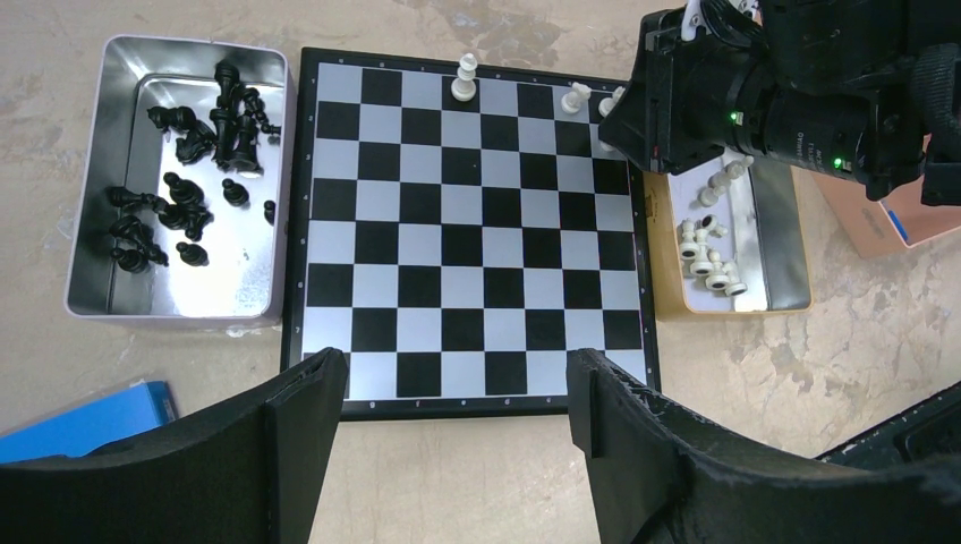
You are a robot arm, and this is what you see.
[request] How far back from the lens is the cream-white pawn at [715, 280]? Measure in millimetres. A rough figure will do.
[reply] 405
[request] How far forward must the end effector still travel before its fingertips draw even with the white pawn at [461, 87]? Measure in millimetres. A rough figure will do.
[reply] 288
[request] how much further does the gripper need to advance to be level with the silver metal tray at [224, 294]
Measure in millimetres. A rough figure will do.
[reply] 141
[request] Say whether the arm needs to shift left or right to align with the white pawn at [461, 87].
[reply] left
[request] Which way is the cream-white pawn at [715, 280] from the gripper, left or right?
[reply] right
